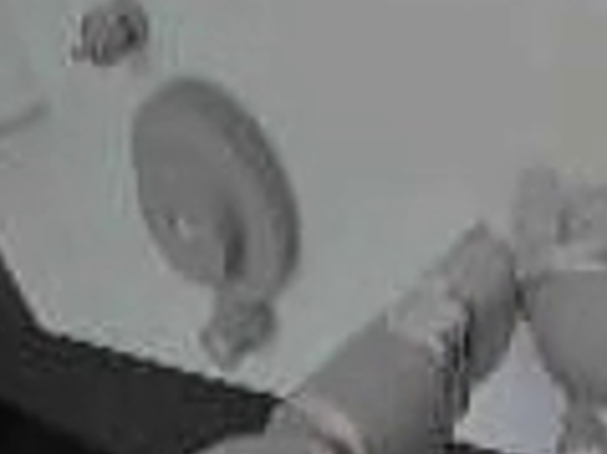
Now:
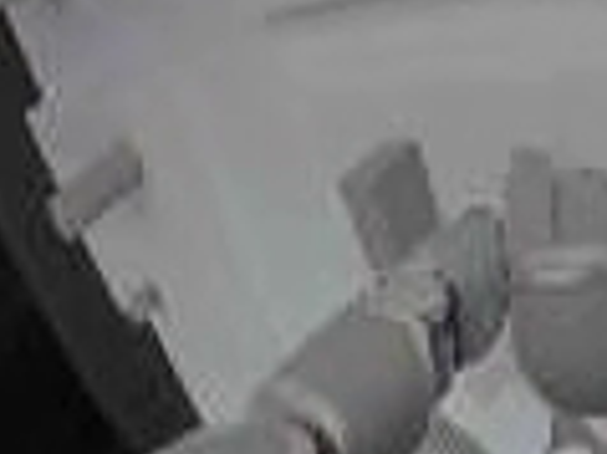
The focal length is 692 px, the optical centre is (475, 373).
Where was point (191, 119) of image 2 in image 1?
out of view
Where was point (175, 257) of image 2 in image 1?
out of view
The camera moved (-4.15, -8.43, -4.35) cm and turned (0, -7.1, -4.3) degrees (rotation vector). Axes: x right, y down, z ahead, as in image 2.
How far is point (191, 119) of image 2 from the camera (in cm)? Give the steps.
In image 1: out of view, so can't triangulate
Estimated depth ≈ 22.1 cm
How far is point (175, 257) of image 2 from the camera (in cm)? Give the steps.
In image 1: out of view, so can't triangulate
Estimated depth ≈ 28.0 cm
